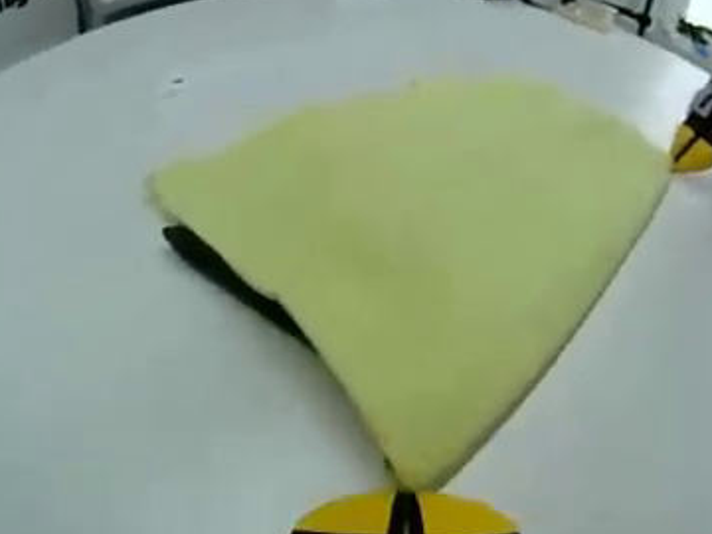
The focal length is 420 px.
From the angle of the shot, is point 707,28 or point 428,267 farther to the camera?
point 707,28

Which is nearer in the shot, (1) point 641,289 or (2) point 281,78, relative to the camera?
(1) point 641,289

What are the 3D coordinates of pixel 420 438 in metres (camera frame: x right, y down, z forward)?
(0.020, 0.056, 0.128)

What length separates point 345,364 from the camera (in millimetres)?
146

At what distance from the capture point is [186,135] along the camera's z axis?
27.3 cm

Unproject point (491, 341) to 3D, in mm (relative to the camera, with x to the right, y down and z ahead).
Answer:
(53, 29, 157)

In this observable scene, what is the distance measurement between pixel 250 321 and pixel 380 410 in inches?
2.51

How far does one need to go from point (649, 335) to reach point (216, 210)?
225 mm

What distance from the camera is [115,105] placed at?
32.3 centimetres

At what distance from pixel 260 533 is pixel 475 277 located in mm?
134

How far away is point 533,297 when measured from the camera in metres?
0.177

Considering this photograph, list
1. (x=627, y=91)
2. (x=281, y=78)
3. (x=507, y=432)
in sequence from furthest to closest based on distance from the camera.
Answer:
(x=627, y=91)
(x=281, y=78)
(x=507, y=432)

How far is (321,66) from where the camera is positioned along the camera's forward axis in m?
0.386

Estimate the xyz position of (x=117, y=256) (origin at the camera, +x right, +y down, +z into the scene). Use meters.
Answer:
(-0.120, -0.008, 0.187)

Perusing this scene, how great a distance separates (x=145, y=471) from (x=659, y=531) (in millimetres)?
185

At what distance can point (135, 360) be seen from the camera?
0.480 ft

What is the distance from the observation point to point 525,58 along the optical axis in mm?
503

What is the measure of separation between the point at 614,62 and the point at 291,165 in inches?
29.74

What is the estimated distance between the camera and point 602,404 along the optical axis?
140mm

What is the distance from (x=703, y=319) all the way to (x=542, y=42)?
642 millimetres

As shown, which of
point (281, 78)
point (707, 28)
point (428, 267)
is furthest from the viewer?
point (707, 28)

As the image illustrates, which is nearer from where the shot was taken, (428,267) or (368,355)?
(368,355)

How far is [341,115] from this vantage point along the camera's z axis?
28.7 centimetres
